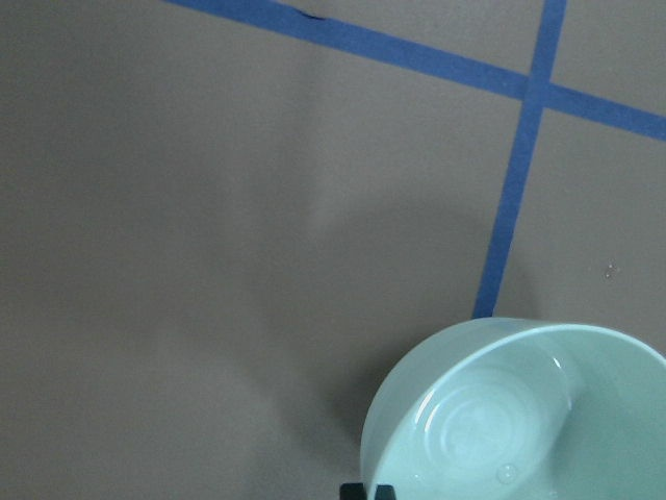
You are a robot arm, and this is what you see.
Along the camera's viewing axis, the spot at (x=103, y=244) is 17.0 centimeters out.
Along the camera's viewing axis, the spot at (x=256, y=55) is 16.9 centimeters out.
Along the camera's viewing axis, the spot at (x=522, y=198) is 20.0 centimeters out.
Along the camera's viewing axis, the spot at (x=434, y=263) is 19.7 centimeters out.
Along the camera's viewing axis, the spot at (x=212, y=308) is 18.1 centimeters out.
